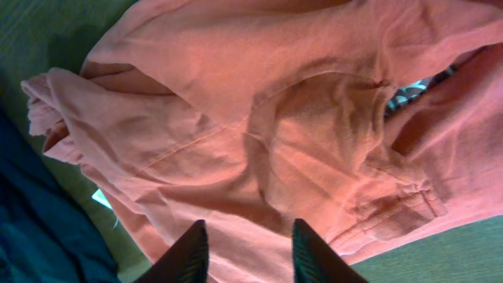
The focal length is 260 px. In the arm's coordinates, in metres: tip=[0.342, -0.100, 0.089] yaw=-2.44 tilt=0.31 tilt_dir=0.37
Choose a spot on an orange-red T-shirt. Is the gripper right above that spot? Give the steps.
Orange-red T-shirt: pixel (315, 118)
Where the gripper would land: (283, 159)
Gap right in the picture ≈ 0.017 m
Gap up in the picture ≈ 0.026 m
Picture right, in the arm's axes = (cos(yaw), sin(yaw)) = (cos(-2.44), sin(-2.44)) = (-0.764, -0.645)
Picture up, in the arm's axes = (-sin(yaw), cos(yaw)) = (0.645, -0.764)
Move = gap right × picture right + gap up × picture up = 0.017 × (-0.764, -0.645) + 0.026 × (0.645, -0.764) = (0.004, -0.031) m
New position = tip + move = (0.342, -0.100) + (0.004, -0.031) = (0.346, -0.131) m
Distance to move = √(0.004² + (-0.031)²) = 0.031 m
Lined up (within 0.02 m)? 0.031 ≥ 0.02, so no
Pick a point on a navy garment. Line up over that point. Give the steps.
Navy garment: pixel (31, 228)
Where the gripper would land: (283, 159)
Gap right in the picture ≈ -0.218 m
Gap up in the picture ≈ -0.089 m
Picture right, in the arm's axes = (cos(yaw), sin(yaw)) = (cos(-2.44), sin(-2.44)) = (-0.764, -0.645)
Picture up, in the arm's axes = (-sin(yaw), cos(yaw)) = (0.645, -0.764)
Move = gap right × picture right + gap up × picture up = -0.218 × (-0.764, -0.645) + (-0.089) × (0.645, -0.764) = (0.109, 0.209) m
New position = tip + move = (0.342, -0.100) + (0.109, 0.209) = (0.451, 0.109) m
Distance to move = √(0.109² + 0.209²) = 0.236 m
Lined up to begin with (within 0.02 m)? 0.236 ≥ 0.02, so no
